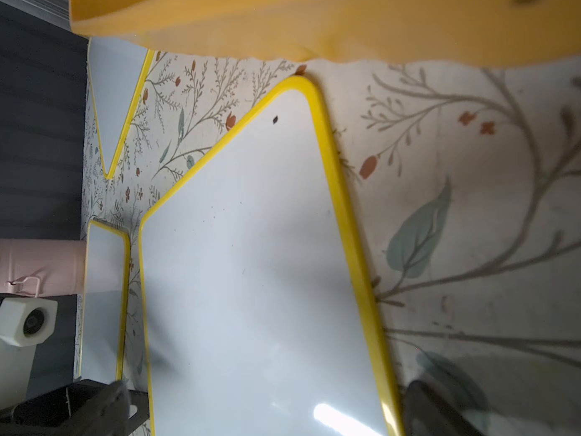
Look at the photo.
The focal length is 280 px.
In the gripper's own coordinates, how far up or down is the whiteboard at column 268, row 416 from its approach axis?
Down 2.1 inches.
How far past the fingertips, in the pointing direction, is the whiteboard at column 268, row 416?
1.1 inches.
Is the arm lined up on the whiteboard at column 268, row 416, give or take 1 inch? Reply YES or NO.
NO.
